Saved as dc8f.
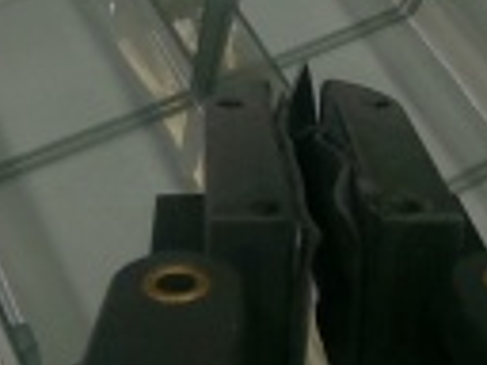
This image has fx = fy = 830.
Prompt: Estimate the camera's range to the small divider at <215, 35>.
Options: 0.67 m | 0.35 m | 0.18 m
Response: 0.18 m

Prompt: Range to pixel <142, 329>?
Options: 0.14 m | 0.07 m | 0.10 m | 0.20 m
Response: 0.07 m

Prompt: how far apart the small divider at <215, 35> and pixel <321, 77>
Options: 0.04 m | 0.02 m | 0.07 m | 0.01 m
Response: 0.04 m

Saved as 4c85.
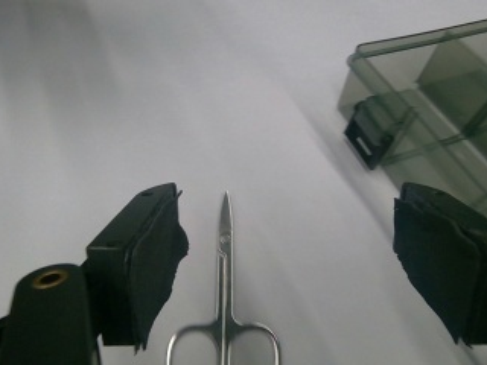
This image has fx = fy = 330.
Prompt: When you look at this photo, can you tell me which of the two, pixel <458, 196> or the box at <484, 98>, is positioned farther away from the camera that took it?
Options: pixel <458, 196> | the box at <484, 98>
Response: the box at <484, 98>

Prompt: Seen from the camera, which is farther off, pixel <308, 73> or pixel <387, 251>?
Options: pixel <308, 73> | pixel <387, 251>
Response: pixel <308, 73>

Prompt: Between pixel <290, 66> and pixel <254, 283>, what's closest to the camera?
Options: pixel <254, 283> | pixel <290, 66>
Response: pixel <254, 283>

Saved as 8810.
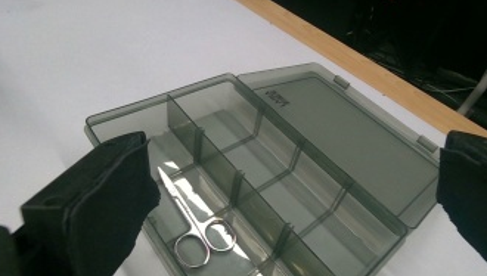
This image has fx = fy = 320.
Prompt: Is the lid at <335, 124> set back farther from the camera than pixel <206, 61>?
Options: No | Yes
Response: No

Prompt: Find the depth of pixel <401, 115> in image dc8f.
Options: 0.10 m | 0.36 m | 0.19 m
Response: 0.10 m

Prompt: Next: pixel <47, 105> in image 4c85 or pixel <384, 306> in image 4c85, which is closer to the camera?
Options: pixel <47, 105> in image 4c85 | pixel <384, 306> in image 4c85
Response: pixel <384, 306> in image 4c85

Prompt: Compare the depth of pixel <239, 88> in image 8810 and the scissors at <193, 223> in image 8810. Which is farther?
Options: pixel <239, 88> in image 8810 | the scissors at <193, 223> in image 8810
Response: pixel <239, 88> in image 8810

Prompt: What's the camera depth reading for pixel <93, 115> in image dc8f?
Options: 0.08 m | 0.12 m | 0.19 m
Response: 0.19 m

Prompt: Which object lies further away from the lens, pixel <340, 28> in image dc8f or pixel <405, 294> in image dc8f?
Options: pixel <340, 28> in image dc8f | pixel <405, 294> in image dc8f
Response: pixel <340, 28> in image dc8f

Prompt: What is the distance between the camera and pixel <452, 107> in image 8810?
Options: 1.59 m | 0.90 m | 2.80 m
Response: 1.59 m

